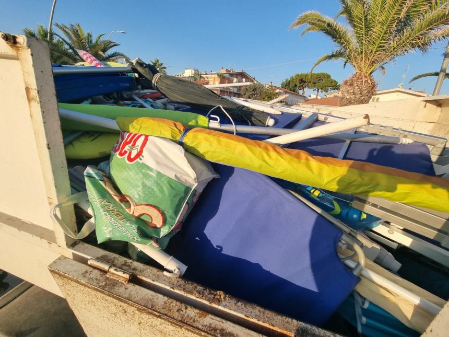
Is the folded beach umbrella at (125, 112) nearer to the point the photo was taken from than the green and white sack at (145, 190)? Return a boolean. False
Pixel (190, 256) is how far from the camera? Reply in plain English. Roughly 38.6 in from the viewpoint.
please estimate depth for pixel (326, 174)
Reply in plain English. Pixel (326, 174) sits about 30.5 in away.
